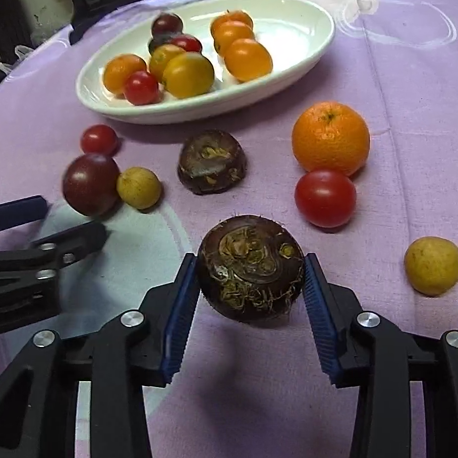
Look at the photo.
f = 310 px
What's the distance to the red tomato located at (325,197) from the camera position?
Options: 14 cm | 7 cm

14 cm

What's the distance to the small yellow fruit located at (432,261) from the camera position?
Options: 11 cm | 8 cm

11 cm

What's the distance to the dark fruit located at (251,263) from the camera position?
Options: 10 cm | 6 cm | 4 cm

10 cm

What's the distance to the plate from the camera position?
Options: 18 cm | 30 cm

30 cm

From this photo, how wide is the red tomato located at (325,197)?
Options: 3 cm | 6 cm

3 cm

Could you tell me whether the dark fruit located at (251,263) would fit into a gap 2 cm wide?
Options: Yes | No

No

